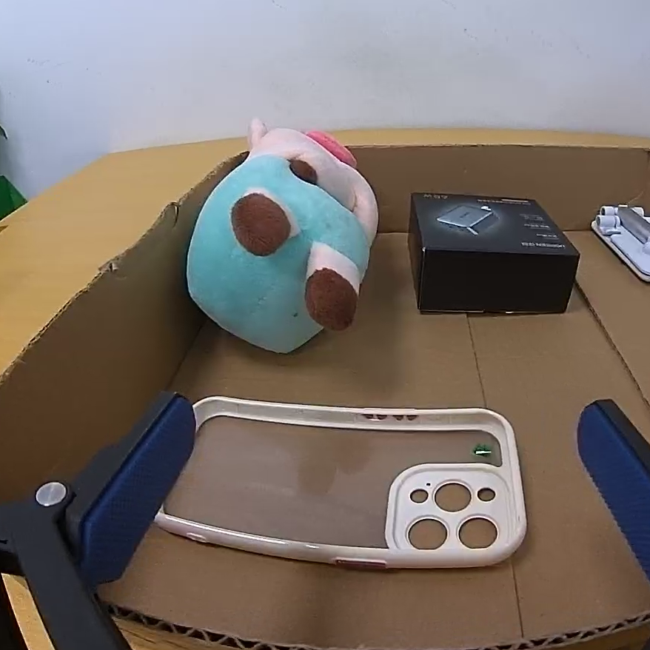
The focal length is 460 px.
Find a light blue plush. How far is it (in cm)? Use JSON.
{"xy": [252, 297], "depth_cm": 21.0}
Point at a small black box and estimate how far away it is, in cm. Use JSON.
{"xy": [477, 253], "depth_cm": 26.3}
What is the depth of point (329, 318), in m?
0.192
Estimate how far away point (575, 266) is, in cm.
26.7
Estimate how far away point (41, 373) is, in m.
0.128
